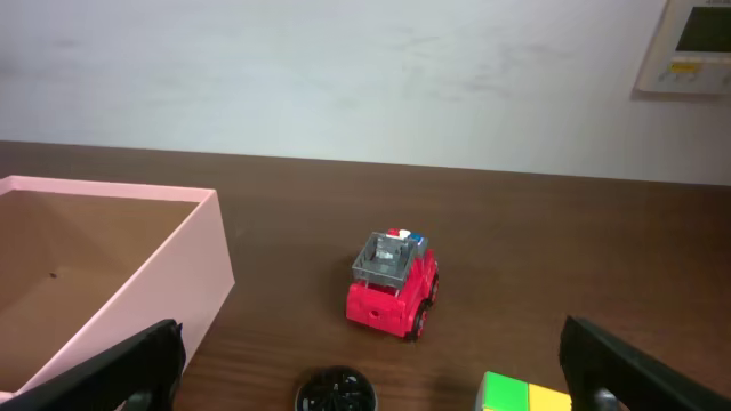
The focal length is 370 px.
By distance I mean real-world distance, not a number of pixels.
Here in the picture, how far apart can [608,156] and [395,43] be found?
37.4 cm

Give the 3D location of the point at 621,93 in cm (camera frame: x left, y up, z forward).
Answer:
(-37.4, 16.0, 52.8)

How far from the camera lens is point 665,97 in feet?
1.72

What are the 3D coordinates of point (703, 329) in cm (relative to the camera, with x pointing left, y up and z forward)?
(-29.5, -10.8, 31.8)

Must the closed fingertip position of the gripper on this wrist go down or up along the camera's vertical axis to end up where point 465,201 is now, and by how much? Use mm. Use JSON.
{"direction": "up", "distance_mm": 39}

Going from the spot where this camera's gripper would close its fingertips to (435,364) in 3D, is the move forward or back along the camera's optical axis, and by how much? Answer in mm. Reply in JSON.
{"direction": "forward", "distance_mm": 187}

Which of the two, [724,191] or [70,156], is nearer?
[724,191]

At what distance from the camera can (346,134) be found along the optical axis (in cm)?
60.6

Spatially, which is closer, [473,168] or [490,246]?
[490,246]

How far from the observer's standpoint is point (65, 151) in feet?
2.07

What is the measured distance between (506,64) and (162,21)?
512mm

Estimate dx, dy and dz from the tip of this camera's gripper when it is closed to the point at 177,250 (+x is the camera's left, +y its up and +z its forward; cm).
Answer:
(13.0, 0.2, 16.6)

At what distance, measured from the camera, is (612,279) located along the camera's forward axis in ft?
1.22

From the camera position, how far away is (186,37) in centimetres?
55.9

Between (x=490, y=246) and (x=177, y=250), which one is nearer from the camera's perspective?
(x=177, y=250)

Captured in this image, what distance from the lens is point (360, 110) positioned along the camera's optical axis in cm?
58.4

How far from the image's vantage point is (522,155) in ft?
1.94

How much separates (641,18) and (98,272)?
0.71m

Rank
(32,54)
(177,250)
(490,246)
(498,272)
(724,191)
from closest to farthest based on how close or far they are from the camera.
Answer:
(177,250), (498,272), (490,246), (724,191), (32,54)

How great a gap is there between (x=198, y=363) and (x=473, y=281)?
0.831ft

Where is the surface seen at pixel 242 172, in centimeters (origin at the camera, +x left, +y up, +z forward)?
(18.3, 4.8, 56.7)

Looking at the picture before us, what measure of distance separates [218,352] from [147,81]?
502mm

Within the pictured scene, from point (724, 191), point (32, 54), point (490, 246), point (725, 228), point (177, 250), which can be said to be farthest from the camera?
point (32, 54)

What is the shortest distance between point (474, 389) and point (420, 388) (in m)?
0.04

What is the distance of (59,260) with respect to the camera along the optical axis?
362mm

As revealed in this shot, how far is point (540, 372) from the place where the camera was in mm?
278

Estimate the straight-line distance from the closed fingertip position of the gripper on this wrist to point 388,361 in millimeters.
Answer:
209
